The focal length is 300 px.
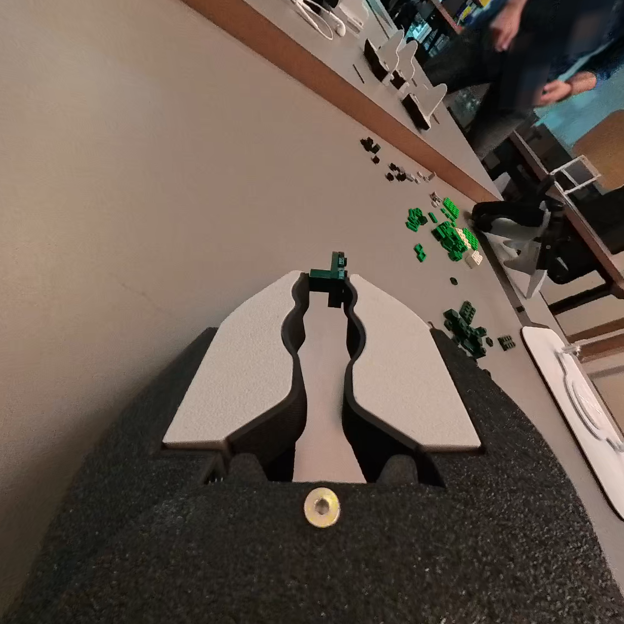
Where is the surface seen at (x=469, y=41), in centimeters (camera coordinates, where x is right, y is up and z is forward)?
(67.2, 115.2, 120.4)

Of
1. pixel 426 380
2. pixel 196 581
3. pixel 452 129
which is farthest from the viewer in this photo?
pixel 452 129

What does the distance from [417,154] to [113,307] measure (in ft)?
1.581

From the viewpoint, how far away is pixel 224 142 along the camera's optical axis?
214 millimetres

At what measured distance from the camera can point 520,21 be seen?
3.240 feet

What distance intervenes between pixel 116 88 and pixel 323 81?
25.2cm

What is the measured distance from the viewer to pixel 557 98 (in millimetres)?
1217

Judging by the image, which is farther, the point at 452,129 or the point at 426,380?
the point at 452,129

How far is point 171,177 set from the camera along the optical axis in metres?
0.173

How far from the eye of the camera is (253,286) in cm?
17.3

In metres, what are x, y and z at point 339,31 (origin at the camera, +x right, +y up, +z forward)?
(0.040, 0.410, 0.421)

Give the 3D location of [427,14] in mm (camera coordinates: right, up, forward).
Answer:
(920, 2361, 2249)

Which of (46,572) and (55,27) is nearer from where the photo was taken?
(46,572)

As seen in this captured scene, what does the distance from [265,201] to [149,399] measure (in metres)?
0.170

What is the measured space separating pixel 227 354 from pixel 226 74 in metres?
0.281

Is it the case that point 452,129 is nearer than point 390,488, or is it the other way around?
point 390,488

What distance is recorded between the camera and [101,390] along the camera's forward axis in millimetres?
113

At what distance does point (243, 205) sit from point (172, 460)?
0.169 metres

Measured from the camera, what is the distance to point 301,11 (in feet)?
1.160

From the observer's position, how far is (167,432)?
6.7 centimetres

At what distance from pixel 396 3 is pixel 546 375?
13.898ft

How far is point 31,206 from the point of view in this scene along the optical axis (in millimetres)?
126

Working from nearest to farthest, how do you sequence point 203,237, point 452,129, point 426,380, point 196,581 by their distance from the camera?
point 196,581 → point 426,380 → point 203,237 → point 452,129
